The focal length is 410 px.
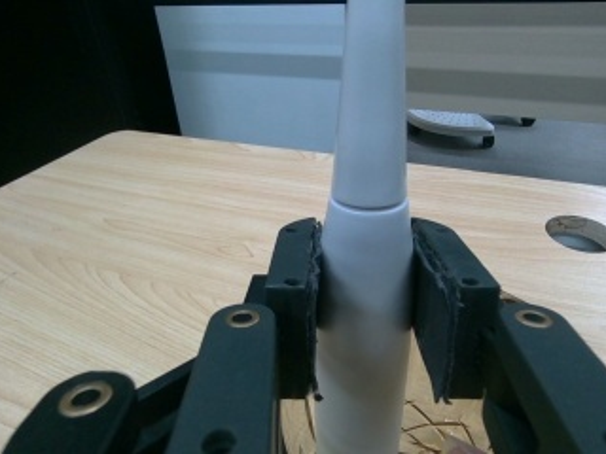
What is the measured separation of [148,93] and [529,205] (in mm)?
1355

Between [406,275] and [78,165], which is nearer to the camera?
[406,275]

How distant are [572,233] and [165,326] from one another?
0.308 meters

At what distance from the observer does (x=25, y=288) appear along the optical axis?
1.016 ft

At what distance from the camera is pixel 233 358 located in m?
0.061

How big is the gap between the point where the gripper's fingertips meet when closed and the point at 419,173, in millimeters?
322

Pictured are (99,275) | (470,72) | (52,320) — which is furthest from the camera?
(470,72)

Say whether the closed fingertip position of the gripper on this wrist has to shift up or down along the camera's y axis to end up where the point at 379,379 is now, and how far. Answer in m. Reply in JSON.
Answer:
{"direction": "down", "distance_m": 0.029}

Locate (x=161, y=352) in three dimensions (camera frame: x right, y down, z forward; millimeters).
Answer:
(-83, 75, 249)

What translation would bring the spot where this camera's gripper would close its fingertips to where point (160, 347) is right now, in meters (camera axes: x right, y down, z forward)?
(-0.101, 0.066, 0.141)

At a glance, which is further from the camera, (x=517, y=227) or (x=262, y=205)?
(x=262, y=205)

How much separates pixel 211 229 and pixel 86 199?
151 mm

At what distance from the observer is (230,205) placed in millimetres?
385

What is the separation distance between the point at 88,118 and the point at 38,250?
1214mm

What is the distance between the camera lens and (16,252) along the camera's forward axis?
1.144 ft

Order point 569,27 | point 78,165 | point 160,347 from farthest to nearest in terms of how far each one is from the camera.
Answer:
point 569,27
point 78,165
point 160,347

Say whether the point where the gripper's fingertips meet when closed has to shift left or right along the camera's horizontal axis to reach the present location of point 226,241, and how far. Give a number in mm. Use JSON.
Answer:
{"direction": "left", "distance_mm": 77}

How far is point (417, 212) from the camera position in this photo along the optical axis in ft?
1.149

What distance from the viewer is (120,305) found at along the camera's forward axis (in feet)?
0.938

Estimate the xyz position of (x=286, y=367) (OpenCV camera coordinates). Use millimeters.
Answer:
(-3, 26, 77)

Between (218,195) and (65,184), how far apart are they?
17.6 centimetres

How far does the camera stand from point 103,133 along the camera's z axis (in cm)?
145.0

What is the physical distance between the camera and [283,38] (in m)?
1.338

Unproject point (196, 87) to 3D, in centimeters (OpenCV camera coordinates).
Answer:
(-39.9, -52.3, 156.9)

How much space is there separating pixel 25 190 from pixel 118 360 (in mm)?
290

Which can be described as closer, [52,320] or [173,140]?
[52,320]

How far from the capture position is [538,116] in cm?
120.4
